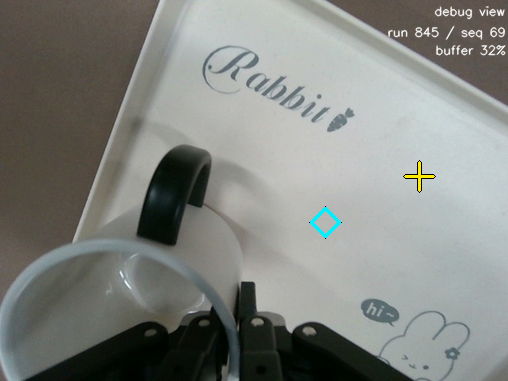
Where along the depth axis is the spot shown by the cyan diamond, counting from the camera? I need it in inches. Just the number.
7.3

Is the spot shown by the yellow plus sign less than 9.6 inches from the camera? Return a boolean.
True

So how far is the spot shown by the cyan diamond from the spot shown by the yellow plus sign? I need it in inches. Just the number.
2.3

